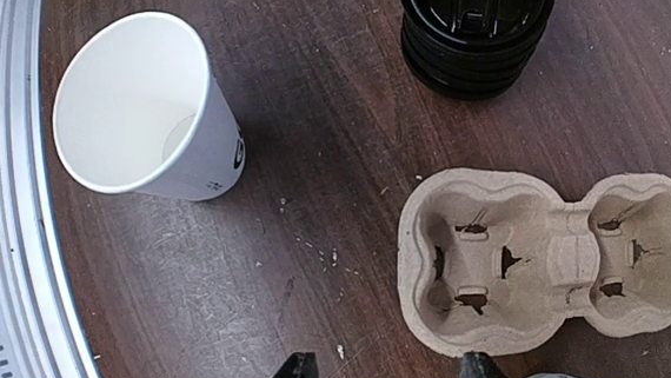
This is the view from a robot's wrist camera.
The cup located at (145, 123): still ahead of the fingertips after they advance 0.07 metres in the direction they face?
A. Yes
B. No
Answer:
A
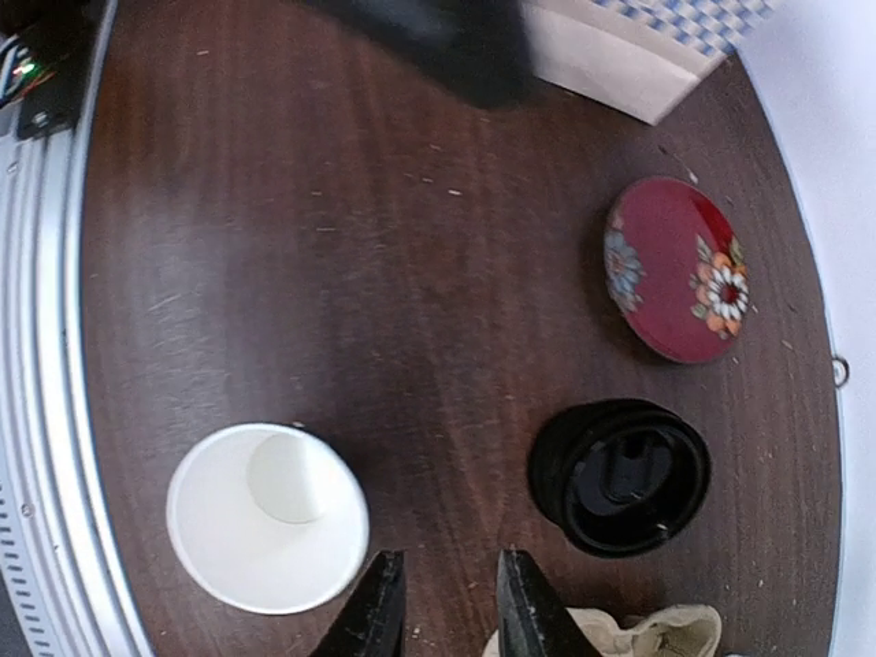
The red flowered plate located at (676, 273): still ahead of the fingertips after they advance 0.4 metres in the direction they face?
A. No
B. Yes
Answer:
A
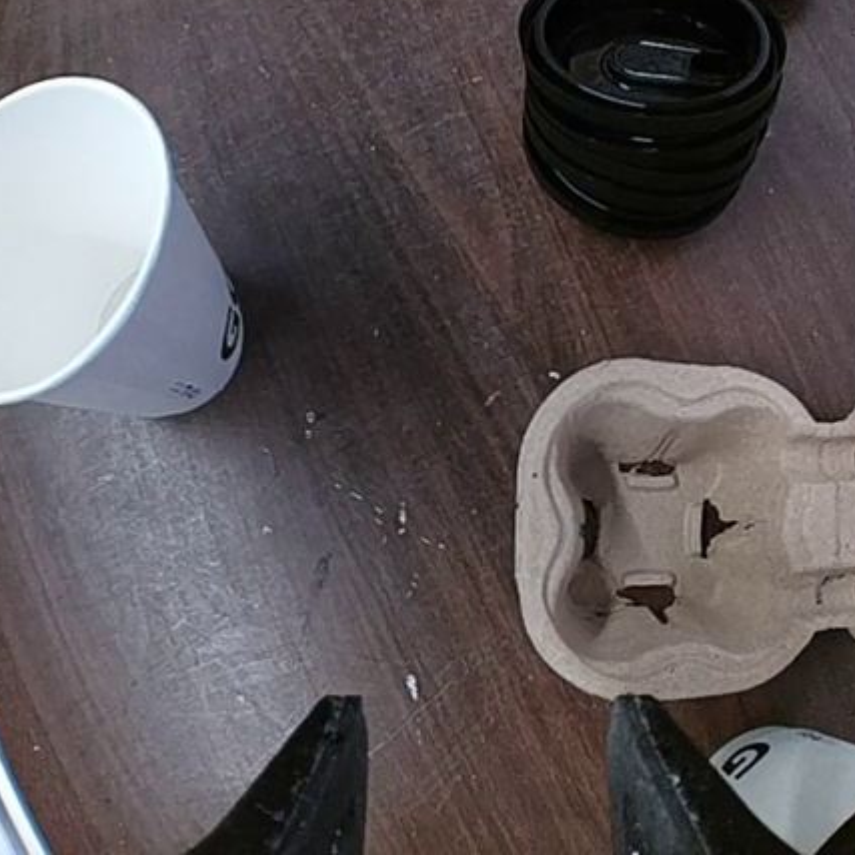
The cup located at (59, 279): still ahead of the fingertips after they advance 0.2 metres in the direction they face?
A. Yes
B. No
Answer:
B
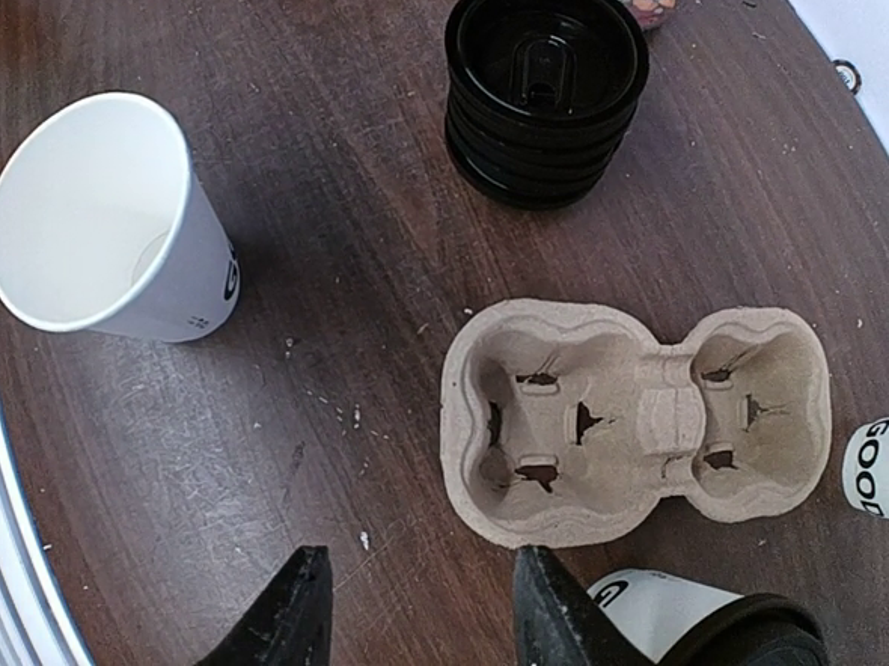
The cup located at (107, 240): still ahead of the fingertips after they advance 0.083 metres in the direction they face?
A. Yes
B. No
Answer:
A
